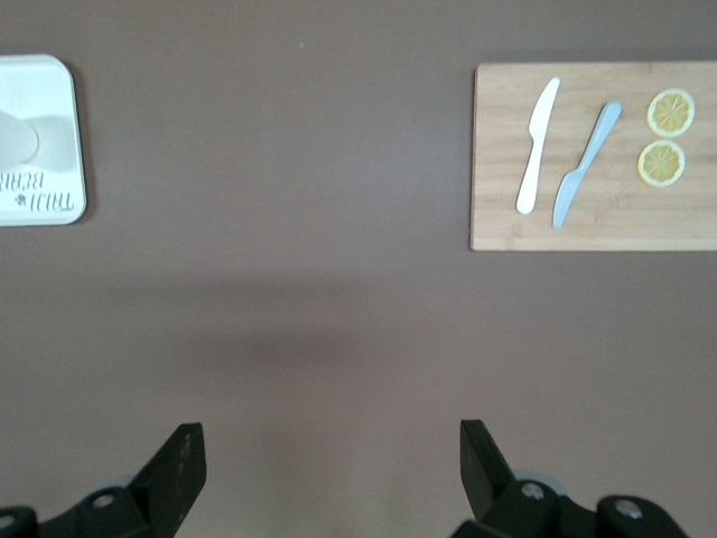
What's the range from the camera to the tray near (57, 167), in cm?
59.3
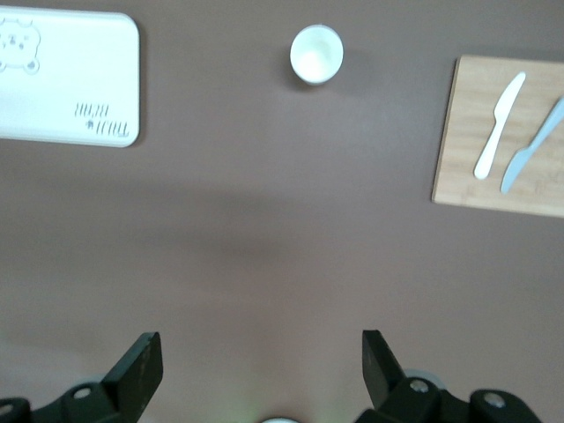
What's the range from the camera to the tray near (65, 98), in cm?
61.3
